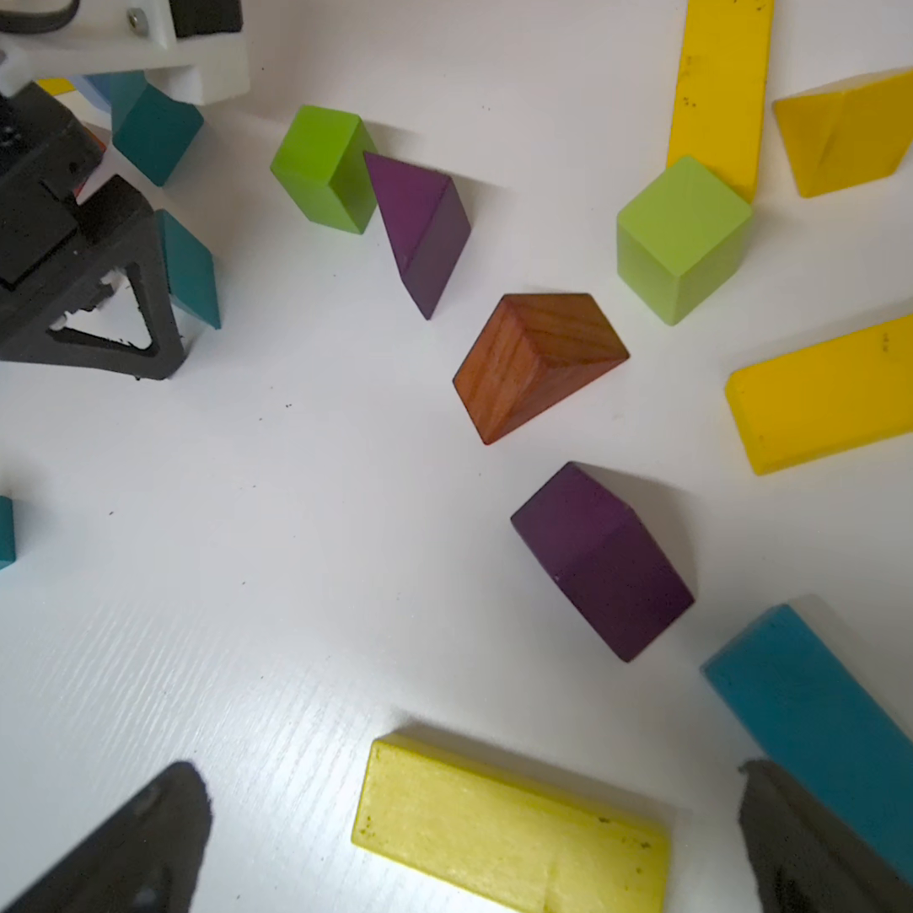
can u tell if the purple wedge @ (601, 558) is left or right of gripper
Right.
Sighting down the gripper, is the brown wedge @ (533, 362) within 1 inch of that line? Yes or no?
No.
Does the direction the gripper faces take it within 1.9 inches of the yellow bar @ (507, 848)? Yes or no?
No.
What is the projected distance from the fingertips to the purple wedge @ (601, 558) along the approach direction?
2.9 inches.
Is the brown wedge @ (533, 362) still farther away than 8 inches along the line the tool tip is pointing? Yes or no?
No.
